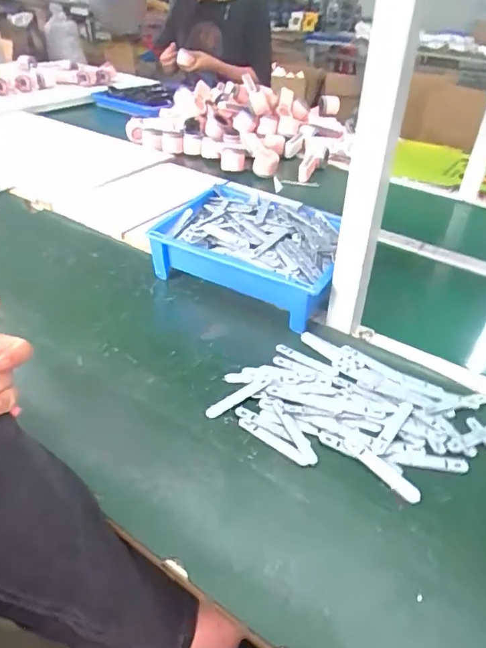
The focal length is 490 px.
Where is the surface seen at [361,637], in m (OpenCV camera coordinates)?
(0.099, 0.262, 0.413)

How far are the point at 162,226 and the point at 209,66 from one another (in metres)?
1.386

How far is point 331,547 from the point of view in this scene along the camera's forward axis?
1.519 feet

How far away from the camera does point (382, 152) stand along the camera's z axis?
57.0cm

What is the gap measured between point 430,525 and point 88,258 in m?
0.688

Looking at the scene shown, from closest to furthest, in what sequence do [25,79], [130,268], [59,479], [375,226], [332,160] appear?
1. [59,479]
2. [375,226]
3. [130,268]
4. [332,160]
5. [25,79]

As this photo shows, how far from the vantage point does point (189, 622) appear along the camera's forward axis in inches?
19.51

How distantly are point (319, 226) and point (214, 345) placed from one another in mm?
268

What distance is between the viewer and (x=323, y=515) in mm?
490

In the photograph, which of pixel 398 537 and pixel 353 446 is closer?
pixel 398 537

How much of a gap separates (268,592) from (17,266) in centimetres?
68.5

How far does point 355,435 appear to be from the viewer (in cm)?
56.5

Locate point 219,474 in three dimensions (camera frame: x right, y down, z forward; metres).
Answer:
(-0.025, 0.160, 0.525)

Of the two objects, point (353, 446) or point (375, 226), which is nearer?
point (353, 446)

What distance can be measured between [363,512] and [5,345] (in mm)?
386

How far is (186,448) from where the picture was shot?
55.1 cm

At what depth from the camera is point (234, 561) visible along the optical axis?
45.8cm

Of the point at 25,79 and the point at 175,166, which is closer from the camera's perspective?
the point at 175,166

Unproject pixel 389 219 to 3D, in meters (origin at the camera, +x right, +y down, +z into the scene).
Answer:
(0.374, -0.268, 1.236)

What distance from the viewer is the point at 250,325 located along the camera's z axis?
2.420 feet

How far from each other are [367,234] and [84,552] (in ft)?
1.609

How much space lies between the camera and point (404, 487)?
51.7 cm

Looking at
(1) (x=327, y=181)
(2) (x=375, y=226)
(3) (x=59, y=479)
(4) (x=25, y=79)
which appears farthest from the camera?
(4) (x=25, y=79)
